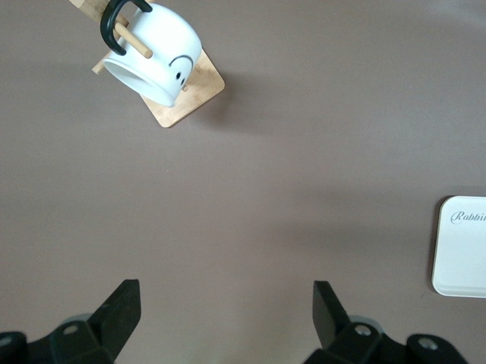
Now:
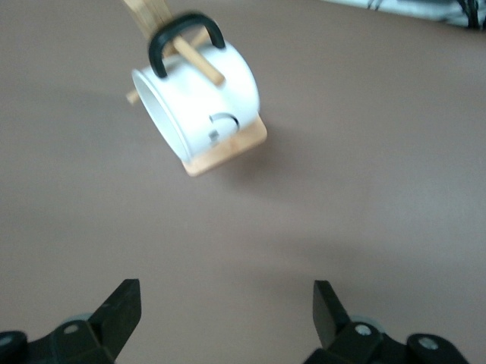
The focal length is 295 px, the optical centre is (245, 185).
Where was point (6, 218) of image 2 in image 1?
[21, 184]
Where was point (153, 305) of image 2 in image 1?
[153, 236]
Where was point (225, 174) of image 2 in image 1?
[197, 123]
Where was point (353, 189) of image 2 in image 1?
[304, 122]
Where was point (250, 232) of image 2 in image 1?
[221, 169]
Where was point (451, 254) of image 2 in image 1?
[389, 166]
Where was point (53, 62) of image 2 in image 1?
[27, 41]
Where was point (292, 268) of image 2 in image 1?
[260, 194]
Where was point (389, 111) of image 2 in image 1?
[330, 48]
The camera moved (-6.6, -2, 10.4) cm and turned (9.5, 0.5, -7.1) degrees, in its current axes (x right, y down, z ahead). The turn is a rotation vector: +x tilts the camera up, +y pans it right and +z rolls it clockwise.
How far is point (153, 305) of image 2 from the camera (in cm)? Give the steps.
Match in image 1: (153, 236)
Lens distortion: small
Without the rotation = (153, 236) rotated by (-9.5, -0.5, 7.1) degrees = (137, 276)
Parallax in y = 276 - 305 = -29 px
Pixels from centre = 276 - 185 = 91 px
Depth = (focal length · move down - pixels from centre · move ahead) / parallax = (295 · (-2) - 91 · 10.4) / (-29) = (-590 - 946.4) / (-29) = -1536.4 / (-29) = 53.0 cm
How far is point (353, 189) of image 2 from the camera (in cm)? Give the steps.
Match in image 1: (304, 122)
Lens distortion: small
Without the rotation = (304, 122) rotated by (-9.5, -0.5, 7.1) degrees = (304, 179)
Parallax in x = 304 - 353 = -49 px
Pixels from centre = 304 - 245 = 59 px
Depth = (focal length · move right - pixels from centre · move ahead) / parallax = (295 · (-6.6) - 59 · 10.4) / (-49) = (-1947 - 613.6) / (-49) = -2560.6 / (-49) = 52.3 cm
